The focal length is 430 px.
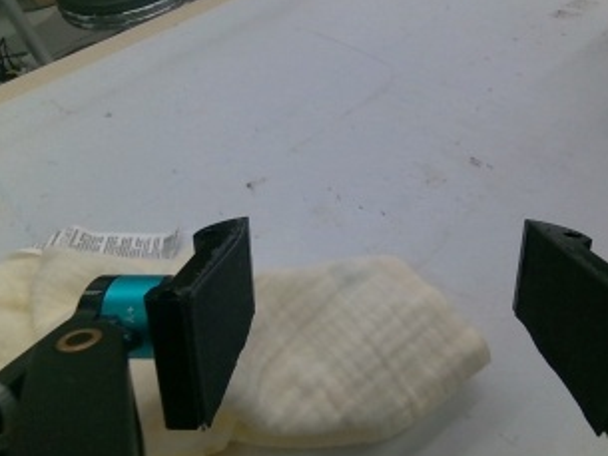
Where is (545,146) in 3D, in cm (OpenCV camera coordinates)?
(16.0, -5.4, 27.2)

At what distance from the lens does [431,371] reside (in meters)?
0.163

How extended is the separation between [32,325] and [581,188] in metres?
0.290

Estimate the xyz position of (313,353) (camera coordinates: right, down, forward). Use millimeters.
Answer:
(4, 47, 161)

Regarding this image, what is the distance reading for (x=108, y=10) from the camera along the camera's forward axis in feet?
3.178

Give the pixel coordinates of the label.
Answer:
(114, 245)

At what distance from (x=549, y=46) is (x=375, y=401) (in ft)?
1.149

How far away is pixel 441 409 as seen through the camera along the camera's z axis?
6.93 inches

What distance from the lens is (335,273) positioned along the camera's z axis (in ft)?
0.583

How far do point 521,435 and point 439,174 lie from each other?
155 millimetres

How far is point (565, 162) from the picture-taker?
0.260 meters

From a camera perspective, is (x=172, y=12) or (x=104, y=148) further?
(x=172, y=12)

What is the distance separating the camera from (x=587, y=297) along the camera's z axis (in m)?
0.074

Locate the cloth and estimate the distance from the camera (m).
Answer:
(339, 337), 0.164 m

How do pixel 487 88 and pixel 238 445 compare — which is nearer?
pixel 238 445

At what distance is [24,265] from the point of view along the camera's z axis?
218 mm

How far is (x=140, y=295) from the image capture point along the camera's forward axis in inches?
3.16

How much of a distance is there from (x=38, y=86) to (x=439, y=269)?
386mm

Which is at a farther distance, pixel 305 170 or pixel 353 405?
pixel 305 170
